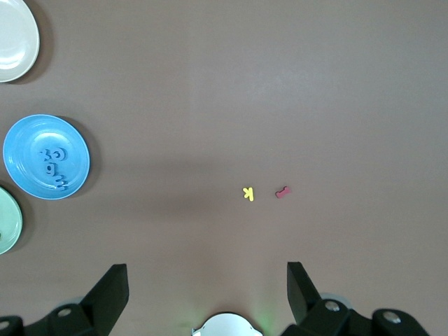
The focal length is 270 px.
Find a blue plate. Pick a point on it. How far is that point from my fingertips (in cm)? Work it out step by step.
Where the fingertips would meet: pixel (207, 267), depth ≈ 16.4 cm
Blue plate: pixel (22, 141), depth ≈ 61.8 cm
Ahead = object depth − fingertip depth = 61.8 − 16.4 = 45.4 cm
Right of the fingertips ≈ -45.8 cm
Down from the fingertips ≈ -12.5 cm
Straight-line distance = √(ahead² + right² + down²) = √(45.4² + (-45.8)² + (-12.5)²) = 65.7 cm
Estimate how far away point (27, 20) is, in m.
0.58
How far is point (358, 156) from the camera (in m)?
0.63
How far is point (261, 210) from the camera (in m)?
0.66
